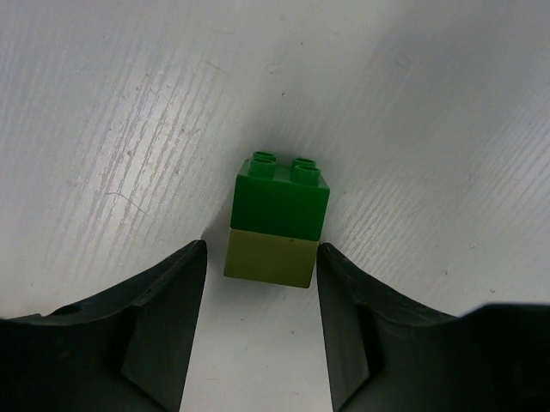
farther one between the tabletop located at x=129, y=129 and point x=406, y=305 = the tabletop located at x=129, y=129
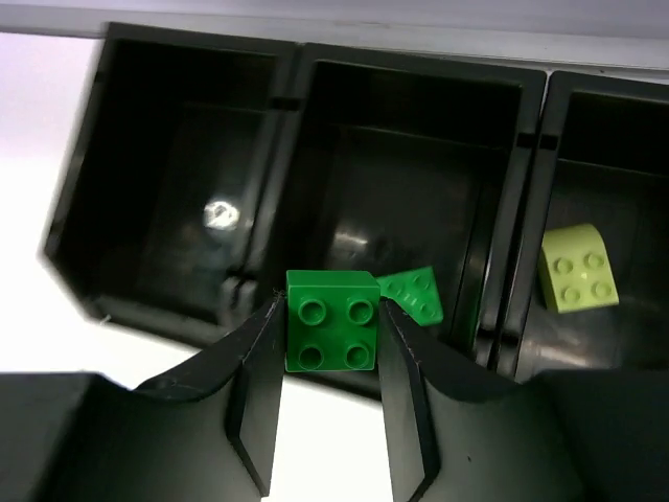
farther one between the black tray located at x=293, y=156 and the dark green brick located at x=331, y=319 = the black tray
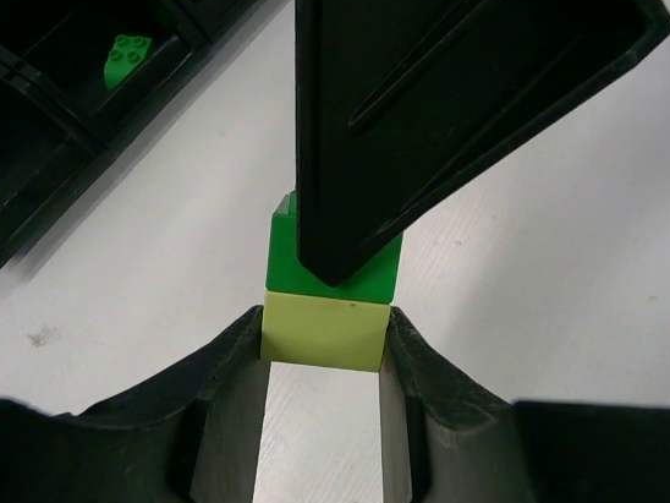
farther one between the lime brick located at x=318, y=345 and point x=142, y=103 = point x=142, y=103
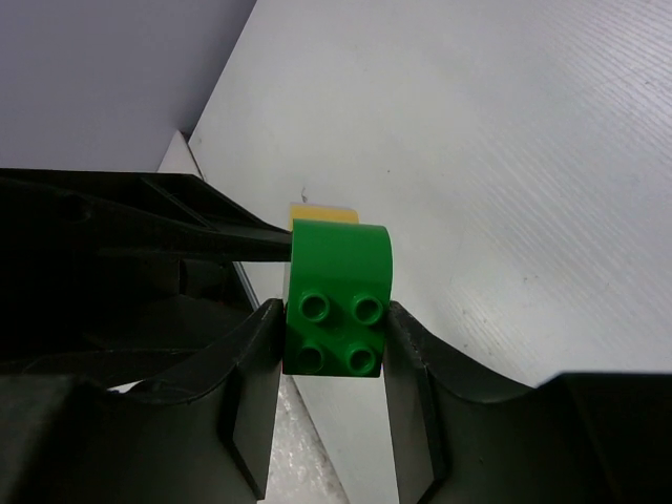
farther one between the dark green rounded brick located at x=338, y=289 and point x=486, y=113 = point x=486, y=113
